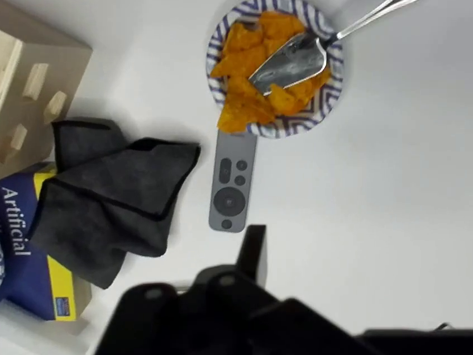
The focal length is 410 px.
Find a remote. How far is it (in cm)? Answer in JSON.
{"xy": [230, 184], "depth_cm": 51.5}
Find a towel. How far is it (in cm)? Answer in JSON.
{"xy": [111, 198], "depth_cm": 45.6}
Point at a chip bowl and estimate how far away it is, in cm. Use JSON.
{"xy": [244, 64], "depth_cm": 43.9}
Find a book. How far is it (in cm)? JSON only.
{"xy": [15, 242], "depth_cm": 47.2}
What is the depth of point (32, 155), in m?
0.443
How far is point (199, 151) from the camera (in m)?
0.483
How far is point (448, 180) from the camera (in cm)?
54.4
